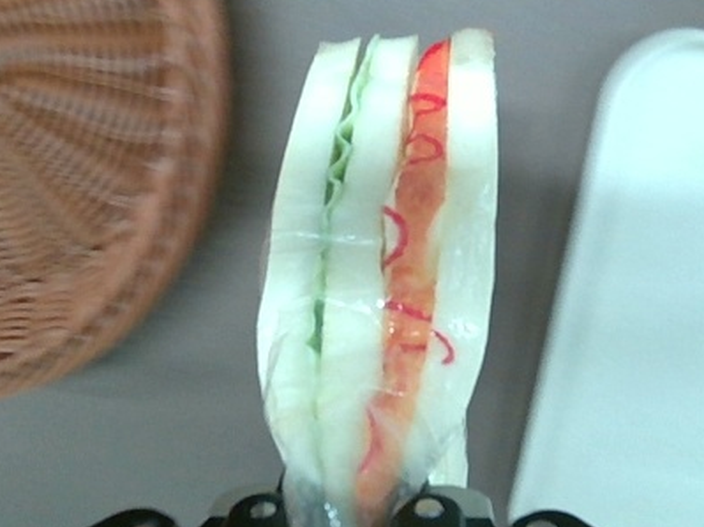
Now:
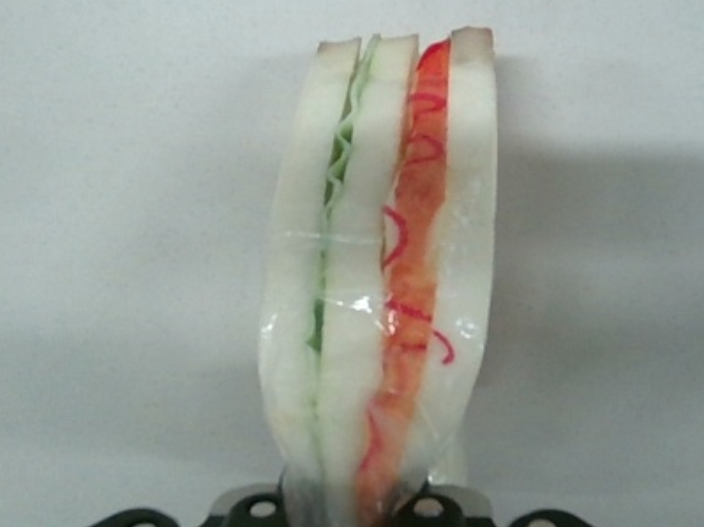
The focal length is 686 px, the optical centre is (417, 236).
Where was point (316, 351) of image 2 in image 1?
moved
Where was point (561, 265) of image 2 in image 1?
out of view
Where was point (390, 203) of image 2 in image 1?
moved
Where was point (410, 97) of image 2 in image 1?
moved
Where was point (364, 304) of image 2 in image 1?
moved
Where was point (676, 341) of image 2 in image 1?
out of view
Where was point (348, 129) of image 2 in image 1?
moved
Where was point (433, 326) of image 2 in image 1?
moved
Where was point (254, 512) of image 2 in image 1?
on the gripper
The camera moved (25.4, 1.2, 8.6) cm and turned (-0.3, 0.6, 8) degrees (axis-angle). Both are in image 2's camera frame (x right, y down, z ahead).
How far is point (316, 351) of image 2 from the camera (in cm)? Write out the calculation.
Match in image 1: it moved, so can't triangulate
Depth ≈ 12.7 cm
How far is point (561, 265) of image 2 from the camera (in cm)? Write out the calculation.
Match in image 1: out of view, so can't triangulate
Depth ≈ 22.8 cm
